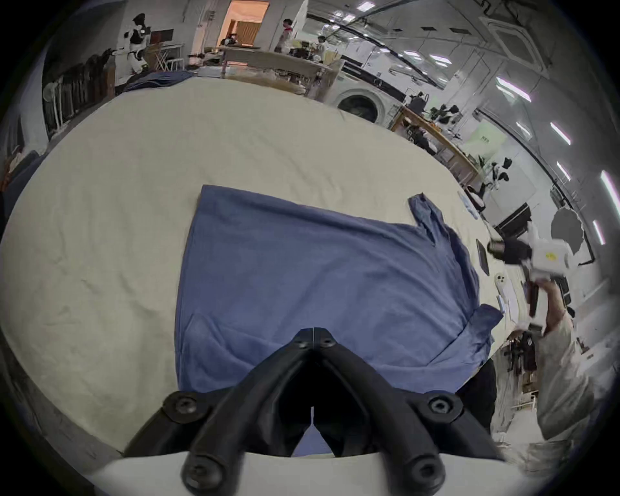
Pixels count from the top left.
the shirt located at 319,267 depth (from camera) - 9.4 inches
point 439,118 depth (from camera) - 113.4 inches
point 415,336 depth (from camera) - 9.3 inches
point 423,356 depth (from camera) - 8.8 inches
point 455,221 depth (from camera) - 21.5 inches
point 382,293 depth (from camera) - 10.1 inches
